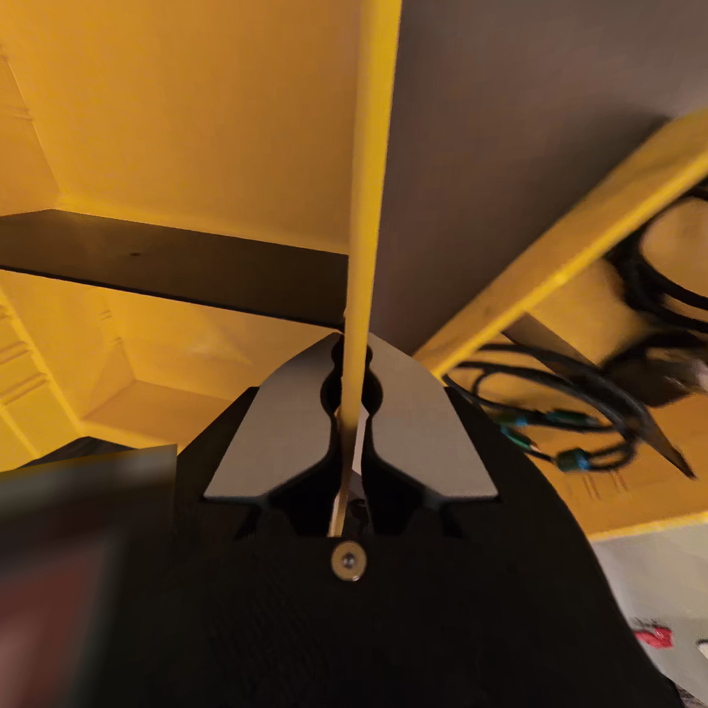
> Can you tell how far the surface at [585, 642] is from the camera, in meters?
About 0.042 meters.
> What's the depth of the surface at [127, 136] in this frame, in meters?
About 0.145 meters.
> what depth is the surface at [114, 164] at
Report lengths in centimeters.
About 15.3 centimeters.
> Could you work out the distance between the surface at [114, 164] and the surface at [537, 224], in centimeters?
About 27.2 centimeters.
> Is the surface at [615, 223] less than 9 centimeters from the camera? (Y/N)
N.
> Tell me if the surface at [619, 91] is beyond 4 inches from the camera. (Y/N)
Y.
